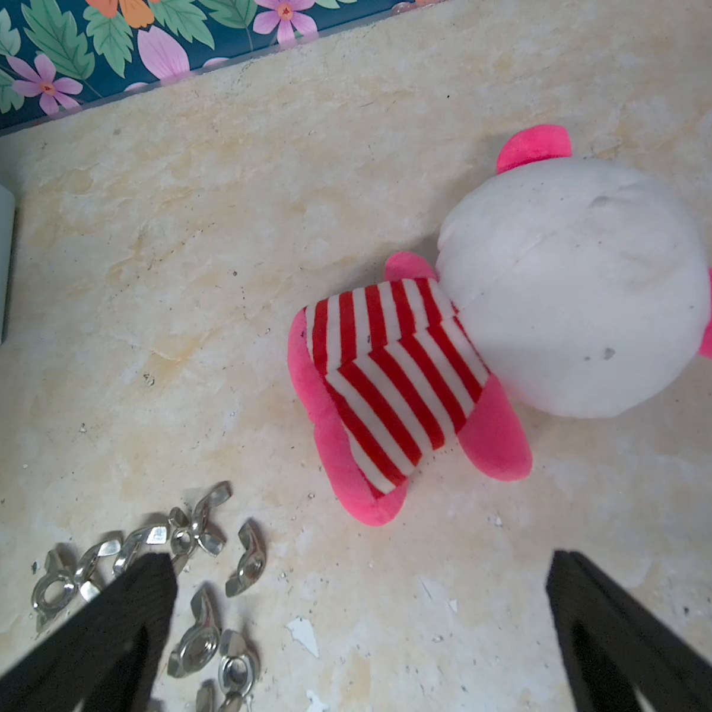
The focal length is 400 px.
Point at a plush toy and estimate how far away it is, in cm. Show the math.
Pixel: (575, 300)
Edges: (312, 420), (686, 214)
Apparent size = sqrt((686 - 312)**2 + (420 - 214)**2) = 427 px
Actual size ~ 16.6 cm
Distance = focal length * actual size / apparent size = 400 * 16.6 / 427 = 15.6 cm
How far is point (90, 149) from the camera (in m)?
0.35
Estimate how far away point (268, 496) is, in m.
0.23
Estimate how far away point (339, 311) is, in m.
0.18
